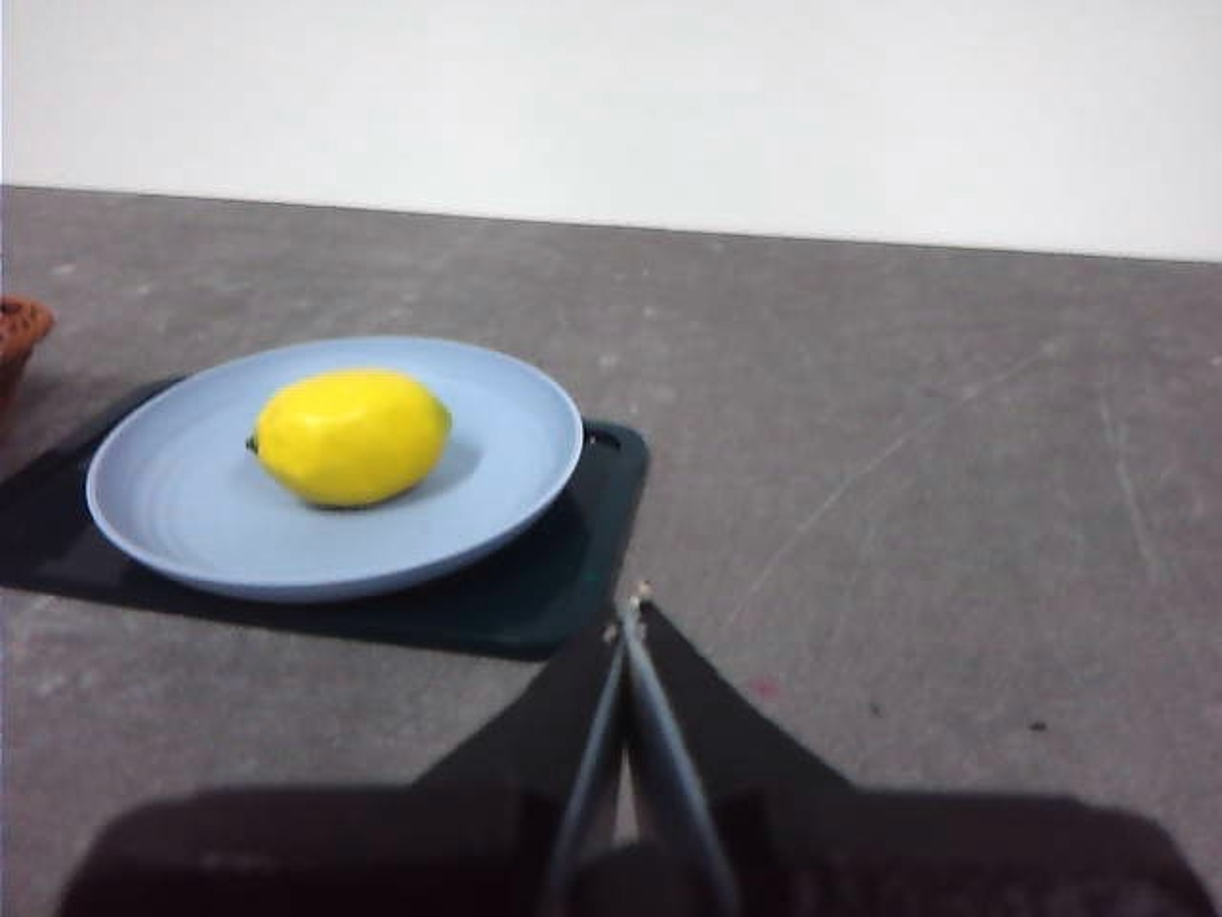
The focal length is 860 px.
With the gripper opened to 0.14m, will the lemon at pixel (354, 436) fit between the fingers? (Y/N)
Y.
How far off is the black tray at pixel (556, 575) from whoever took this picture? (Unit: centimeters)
33.4cm.
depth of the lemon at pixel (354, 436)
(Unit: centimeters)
33.4cm.
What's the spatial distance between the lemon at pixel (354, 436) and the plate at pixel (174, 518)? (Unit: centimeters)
8.6cm.
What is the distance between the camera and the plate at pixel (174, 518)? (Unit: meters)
0.351m.
